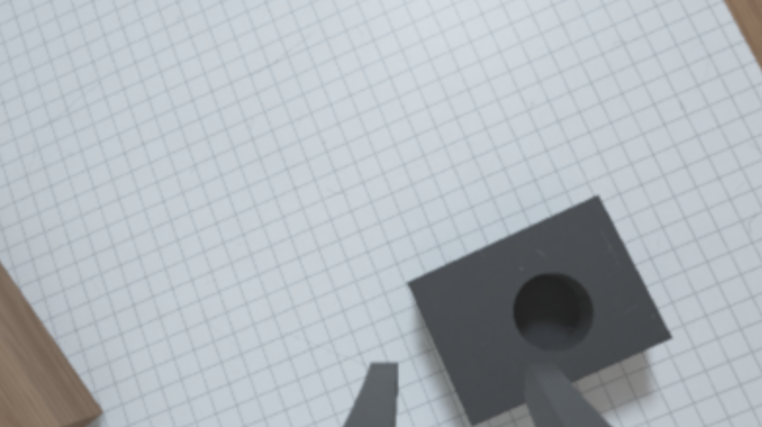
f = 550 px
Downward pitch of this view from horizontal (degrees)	78
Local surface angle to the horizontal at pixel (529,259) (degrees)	0
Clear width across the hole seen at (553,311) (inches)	1
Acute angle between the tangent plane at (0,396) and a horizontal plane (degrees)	0
